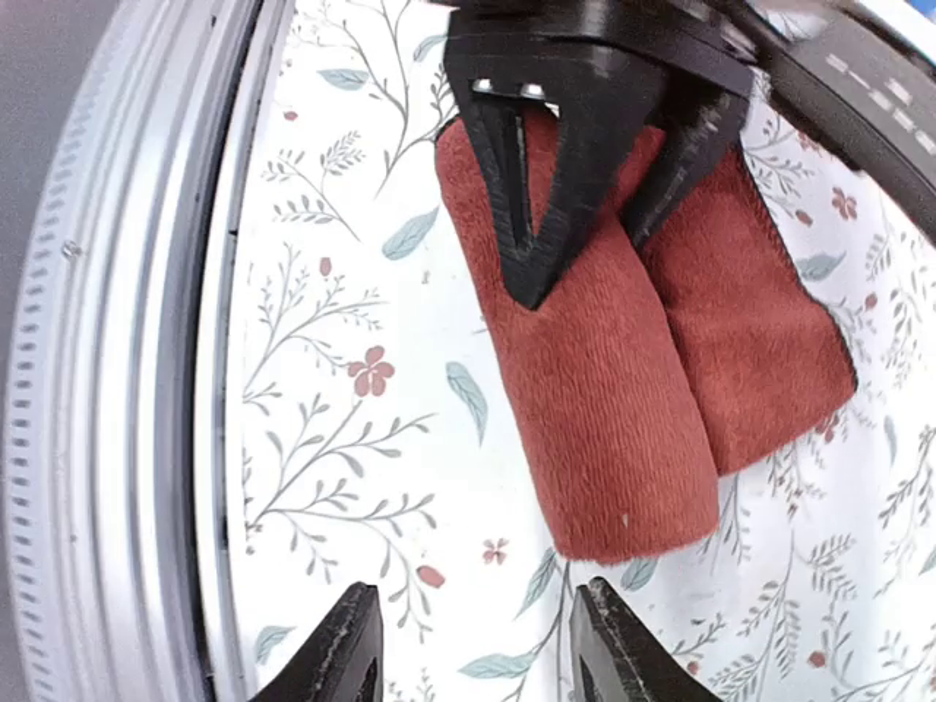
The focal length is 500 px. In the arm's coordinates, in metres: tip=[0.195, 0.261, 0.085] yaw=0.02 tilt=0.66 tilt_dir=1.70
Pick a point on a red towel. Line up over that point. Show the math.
Red towel: at (614, 397)
Going straight down, the gripper lands at: (494, 540)
Error right in the image ≈ 0.034 m
Error up in the image ≈ 0.044 m
Image right, in the arm's axes = (cos(yaw), sin(yaw)) = (cos(0.02), sin(0.02)) = (1.000, 0.020)
Image up, in the arm's axes = (-sin(yaw), cos(yaw)) = (-0.020, 1.000)
Move = error right × image right + error up × image up = 0.034 × (1.000, 0.020) + 0.044 × (-0.020, 1.000) = (0.033, 0.045) m
Goal = tip + move = (0.195, 0.261) + (0.033, 0.045) = (0.228, 0.306) m
Length of the move = √(0.033² + 0.045²) = 0.056 m
Already lined up (within 0.02 m)? 0.056 ≥ 0.02, so no
